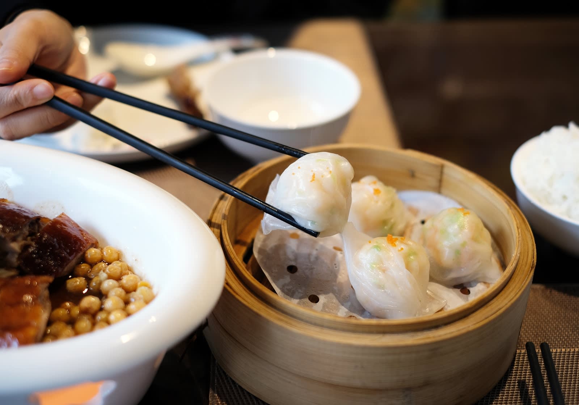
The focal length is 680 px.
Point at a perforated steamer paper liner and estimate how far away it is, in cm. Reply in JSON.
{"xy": [328, 268], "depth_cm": 36.5}
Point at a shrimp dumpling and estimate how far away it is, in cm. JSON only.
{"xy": [388, 274], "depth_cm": 32.4}
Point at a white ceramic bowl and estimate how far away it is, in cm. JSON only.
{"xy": [281, 99], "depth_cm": 52.8}
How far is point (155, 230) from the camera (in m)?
0.31
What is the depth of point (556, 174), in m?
0.39
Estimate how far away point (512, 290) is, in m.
0.31
